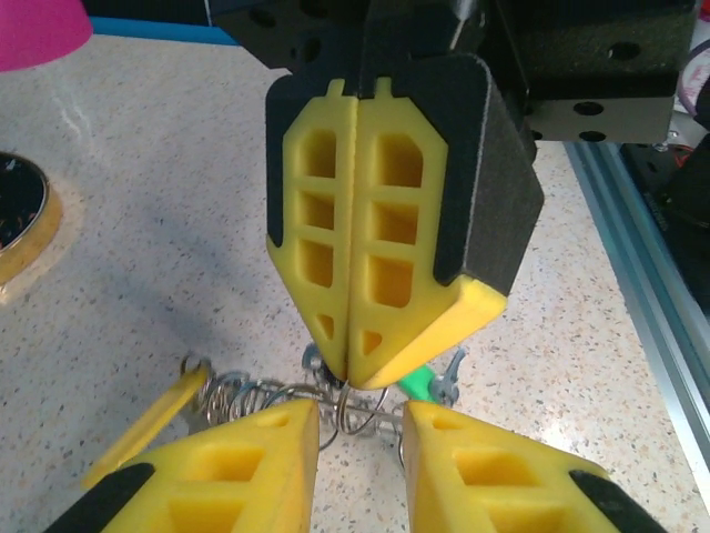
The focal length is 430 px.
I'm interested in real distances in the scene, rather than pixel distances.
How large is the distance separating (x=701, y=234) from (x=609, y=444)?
21.3cm

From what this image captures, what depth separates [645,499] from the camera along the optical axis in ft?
0.747

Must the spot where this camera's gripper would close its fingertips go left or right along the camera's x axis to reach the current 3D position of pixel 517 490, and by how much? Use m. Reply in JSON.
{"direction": "right", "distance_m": 0.021}

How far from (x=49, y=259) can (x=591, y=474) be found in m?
0.358

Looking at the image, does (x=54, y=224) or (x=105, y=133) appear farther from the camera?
(x=105, y=133)

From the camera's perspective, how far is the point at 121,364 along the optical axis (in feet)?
0.859

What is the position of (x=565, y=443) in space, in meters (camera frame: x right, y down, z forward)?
(0.120, 0.101, 0.244)

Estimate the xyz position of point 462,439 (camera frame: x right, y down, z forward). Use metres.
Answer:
(0.018, 0.029, 0.073)

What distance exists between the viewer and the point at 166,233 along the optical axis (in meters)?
0.332

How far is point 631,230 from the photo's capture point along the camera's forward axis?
0.362 meters

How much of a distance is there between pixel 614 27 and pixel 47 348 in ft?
1.045

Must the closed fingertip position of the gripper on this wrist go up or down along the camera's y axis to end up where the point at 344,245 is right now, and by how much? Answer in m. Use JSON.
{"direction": "up", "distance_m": 0.038}

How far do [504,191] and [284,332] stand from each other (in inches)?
8.65

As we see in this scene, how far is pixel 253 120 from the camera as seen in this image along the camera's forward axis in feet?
1.428

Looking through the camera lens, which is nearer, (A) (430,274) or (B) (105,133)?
(A) (430,274)

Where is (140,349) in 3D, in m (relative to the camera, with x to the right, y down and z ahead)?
(-0.134, 0.052, 0.269)

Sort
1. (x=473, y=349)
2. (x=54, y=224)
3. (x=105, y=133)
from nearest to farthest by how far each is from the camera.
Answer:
(x=473, y=349) → (x=54, y=224) → (x=105, y=133)

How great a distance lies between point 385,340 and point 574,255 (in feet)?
0.979

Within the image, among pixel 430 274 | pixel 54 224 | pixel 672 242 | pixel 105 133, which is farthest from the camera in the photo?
pixel 105 133

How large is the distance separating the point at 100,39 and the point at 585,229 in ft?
1.948

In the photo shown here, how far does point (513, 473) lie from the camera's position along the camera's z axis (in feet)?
0.224

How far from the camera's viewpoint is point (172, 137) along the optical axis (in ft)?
1.346

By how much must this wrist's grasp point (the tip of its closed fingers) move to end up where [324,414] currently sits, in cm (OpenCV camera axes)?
(-1.9, 5.2, 15.6)

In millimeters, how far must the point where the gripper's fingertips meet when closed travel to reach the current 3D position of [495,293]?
41

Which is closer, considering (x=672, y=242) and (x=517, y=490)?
(x=517, y=490)

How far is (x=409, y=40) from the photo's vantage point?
76 millimetres

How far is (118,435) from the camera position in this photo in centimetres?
23.5
